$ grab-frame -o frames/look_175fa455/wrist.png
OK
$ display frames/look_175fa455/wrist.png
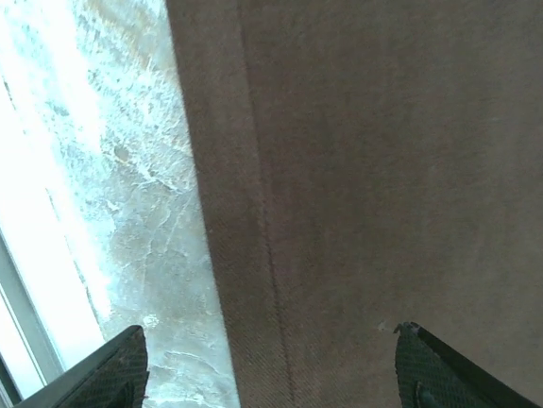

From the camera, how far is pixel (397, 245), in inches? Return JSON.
{"value_in": 5.5}

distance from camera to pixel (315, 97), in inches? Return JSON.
{"value_in": 4.6}

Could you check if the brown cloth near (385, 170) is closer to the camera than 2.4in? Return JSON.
{"value": false}

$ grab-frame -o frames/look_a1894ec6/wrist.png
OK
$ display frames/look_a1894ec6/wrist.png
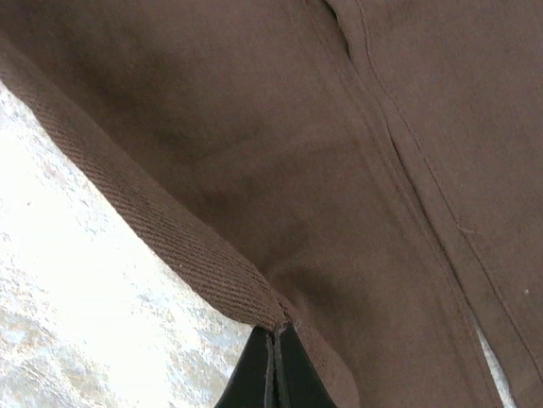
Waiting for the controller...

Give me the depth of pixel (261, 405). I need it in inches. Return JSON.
{"value_in": 2.4}

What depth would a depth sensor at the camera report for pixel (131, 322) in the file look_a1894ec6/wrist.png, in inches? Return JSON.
{"value_in": 7.9}

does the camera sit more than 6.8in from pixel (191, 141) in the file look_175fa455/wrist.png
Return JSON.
{"value": false}

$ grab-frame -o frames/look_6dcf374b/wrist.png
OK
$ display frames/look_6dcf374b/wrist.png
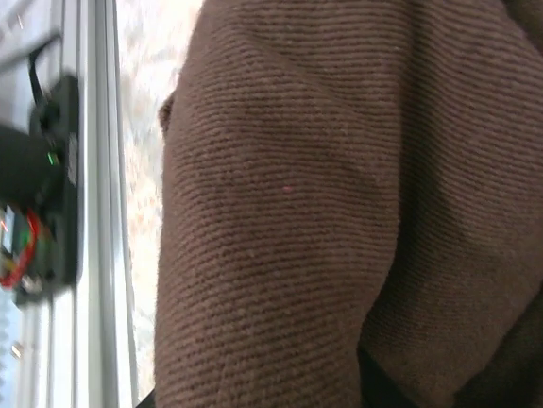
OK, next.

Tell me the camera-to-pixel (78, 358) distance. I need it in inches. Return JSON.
{"value_in": 9.1}

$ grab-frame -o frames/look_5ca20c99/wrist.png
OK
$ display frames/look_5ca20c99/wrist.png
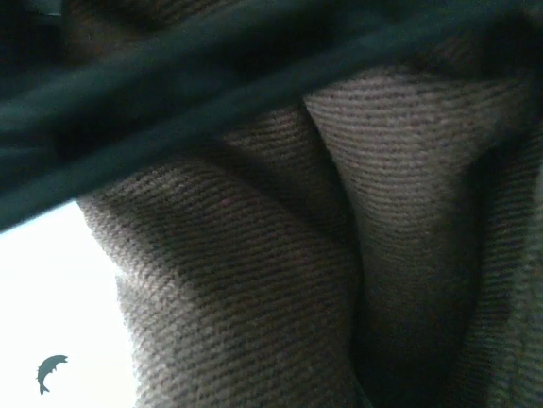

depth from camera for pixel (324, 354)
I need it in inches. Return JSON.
{"value_in": 2.4}

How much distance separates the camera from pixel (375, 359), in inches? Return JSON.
{"value_in": 3.1}

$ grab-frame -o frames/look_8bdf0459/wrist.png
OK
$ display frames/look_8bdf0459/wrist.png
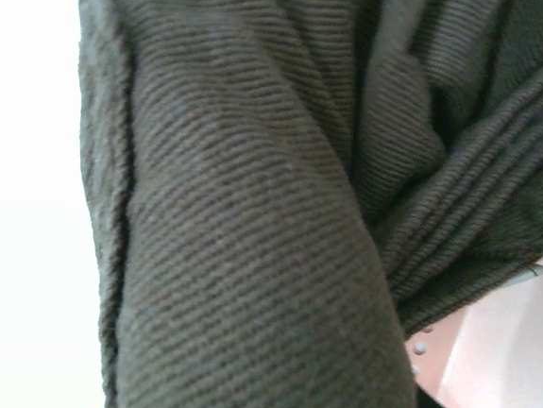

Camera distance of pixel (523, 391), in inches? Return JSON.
{"value_in": 6.7}

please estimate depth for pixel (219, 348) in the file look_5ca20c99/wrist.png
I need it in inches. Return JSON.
{"value_in": 2.1}

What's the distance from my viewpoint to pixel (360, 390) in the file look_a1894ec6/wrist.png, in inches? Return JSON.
{"value_in": 8.7}

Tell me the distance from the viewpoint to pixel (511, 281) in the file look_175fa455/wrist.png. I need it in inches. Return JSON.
{"value_in": 6.2}

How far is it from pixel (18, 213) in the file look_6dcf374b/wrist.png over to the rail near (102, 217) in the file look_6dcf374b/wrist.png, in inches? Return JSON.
{"value_in": 3.4}

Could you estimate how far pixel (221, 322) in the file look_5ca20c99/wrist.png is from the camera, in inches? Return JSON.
{"value_in": 2.2}

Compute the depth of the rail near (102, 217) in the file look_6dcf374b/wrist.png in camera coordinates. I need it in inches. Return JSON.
{"value_in": 10.4}

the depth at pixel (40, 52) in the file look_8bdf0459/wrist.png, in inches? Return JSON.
{"value_in": 7.9}

